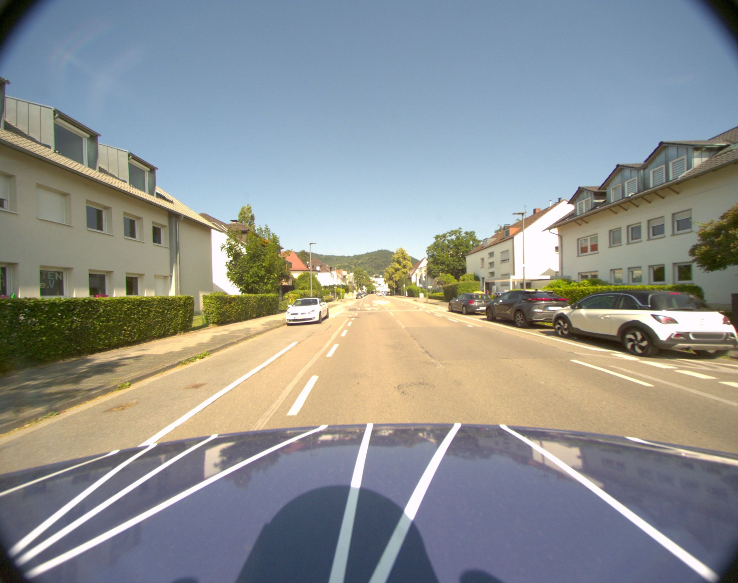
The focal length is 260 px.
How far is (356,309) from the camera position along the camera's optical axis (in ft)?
81.4

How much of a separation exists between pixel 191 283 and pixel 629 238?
95.1ft

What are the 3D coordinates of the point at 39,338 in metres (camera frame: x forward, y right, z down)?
(5.77, -7.37, 0.99)

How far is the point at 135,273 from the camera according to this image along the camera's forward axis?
43.9ft

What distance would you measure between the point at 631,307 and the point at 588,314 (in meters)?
1.16

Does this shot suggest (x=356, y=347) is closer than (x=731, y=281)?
Yes

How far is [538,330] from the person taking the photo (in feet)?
30.1

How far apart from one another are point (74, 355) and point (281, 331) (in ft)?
21.0

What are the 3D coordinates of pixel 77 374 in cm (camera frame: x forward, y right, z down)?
(557, -629, 171)

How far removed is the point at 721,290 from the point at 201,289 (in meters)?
29.5

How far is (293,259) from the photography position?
64.3 meters

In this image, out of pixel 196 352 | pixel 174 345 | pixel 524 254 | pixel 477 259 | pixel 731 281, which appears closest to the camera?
pixel 196 352

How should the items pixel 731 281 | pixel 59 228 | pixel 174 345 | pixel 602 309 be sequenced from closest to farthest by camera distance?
pixel 602 309 → pixel 174 345 → pixel 59 228 → pixel 731 281

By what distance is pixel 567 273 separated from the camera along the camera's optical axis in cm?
2159

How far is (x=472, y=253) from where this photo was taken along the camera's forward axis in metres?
42.8

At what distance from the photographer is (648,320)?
558 cm

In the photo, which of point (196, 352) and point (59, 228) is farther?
point (59, 228)

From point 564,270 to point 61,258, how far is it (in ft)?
103

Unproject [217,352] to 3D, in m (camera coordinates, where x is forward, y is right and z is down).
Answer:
(7.70, -4.55, 1.73)

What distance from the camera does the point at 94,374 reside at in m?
5.55

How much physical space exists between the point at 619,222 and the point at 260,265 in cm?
2456

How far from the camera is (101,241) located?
11739 mm

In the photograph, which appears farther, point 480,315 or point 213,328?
point 480,315
